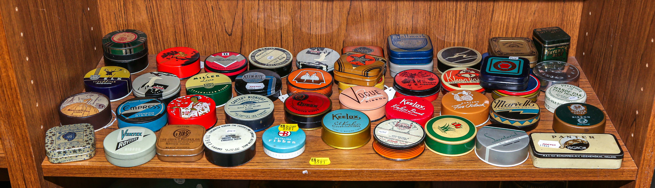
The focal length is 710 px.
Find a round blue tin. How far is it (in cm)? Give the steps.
Pixel: (142, 113)
Edges: (116, 112), (166, 114)
Apparent size = √((166 - 116)² + (114 - 112)²) = 50 px
Physical size ≈ 6.5 cm
Depth = focal length × physical size / apparent size = 710 × 6.5 / 50 = 92.3 cm
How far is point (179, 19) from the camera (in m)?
1.126
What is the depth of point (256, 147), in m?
0.899
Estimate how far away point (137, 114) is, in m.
0.924
